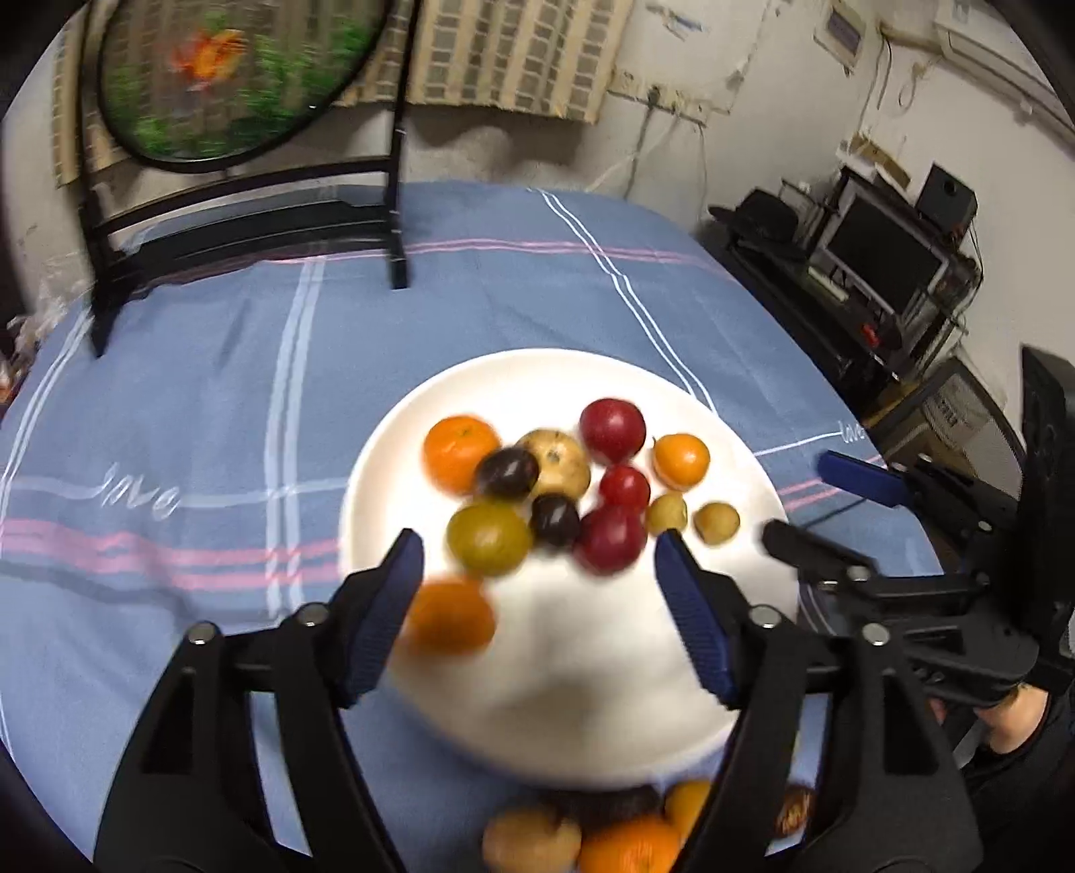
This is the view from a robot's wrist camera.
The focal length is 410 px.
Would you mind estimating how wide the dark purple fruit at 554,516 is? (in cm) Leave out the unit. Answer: 2.4
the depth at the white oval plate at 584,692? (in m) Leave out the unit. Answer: 0.168
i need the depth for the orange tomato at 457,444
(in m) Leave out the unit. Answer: 0.206
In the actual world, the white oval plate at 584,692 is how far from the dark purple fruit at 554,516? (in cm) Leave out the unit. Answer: 9.0
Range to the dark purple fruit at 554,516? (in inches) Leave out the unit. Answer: 7.3
